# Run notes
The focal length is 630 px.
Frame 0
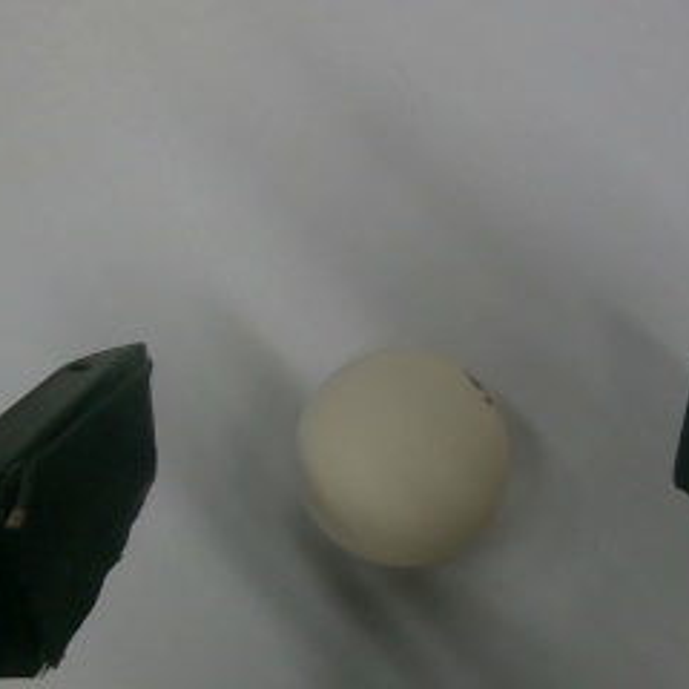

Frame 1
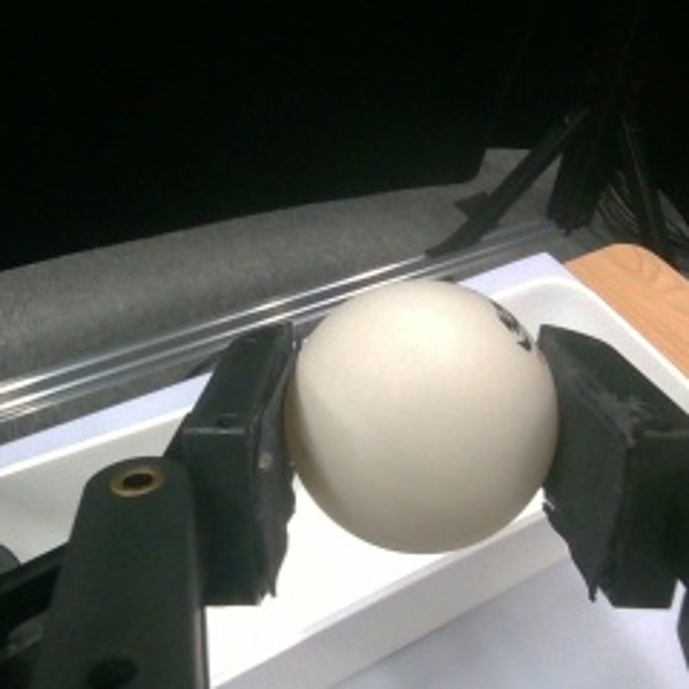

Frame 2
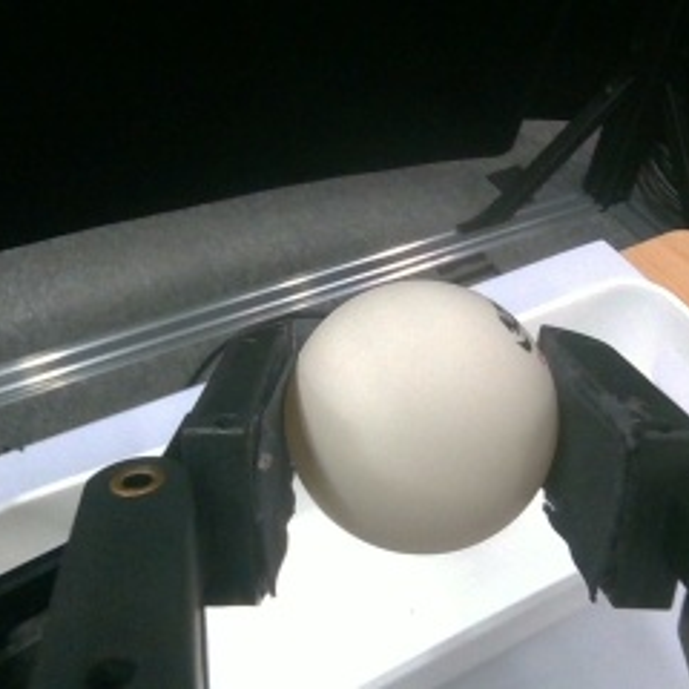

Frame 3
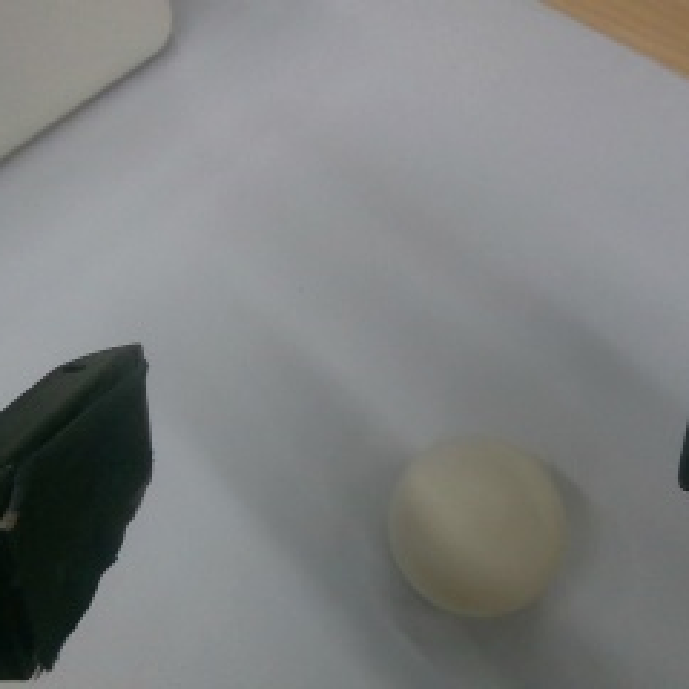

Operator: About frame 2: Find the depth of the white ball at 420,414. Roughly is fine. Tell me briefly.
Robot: Approximately 3 in.
